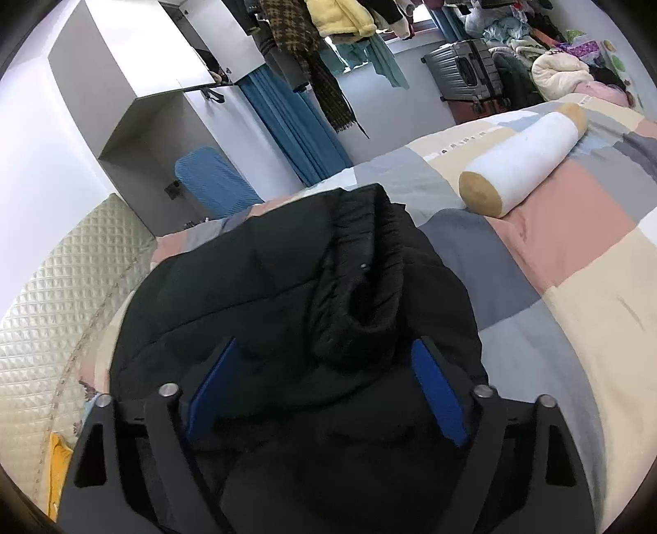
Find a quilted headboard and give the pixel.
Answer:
(49, 329)

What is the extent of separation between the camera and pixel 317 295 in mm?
144

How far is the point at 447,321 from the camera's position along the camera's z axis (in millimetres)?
156

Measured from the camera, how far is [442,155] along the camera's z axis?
465 millimetres

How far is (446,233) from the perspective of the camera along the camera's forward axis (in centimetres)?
29.2

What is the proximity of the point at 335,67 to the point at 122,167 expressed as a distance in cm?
141.3

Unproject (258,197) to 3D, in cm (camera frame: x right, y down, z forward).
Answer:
(-35.9, -38.9, 127.9)

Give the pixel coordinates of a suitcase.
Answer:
(464, 70)

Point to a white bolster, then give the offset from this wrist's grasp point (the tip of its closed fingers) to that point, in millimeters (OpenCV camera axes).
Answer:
[526,155], offset (268, -191, 103)

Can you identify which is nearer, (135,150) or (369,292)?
(369,292)

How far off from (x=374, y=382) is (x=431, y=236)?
0.772 ft

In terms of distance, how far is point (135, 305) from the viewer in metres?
0.197

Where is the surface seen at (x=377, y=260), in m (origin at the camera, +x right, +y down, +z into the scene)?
(0.029, -0.006, 0.141)

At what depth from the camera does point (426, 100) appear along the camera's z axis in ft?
5.228

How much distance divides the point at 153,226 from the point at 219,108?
80.6cm

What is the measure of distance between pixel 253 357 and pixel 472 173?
0.300m

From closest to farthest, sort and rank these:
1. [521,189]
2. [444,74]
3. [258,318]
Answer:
[258,318] < [521,189] < [444,74]

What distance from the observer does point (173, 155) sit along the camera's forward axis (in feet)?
3.925

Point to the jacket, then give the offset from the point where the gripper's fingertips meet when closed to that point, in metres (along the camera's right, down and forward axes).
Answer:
[254,295], offset (-0.045, -0.021, 0.024)

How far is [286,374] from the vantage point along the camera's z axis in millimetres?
136
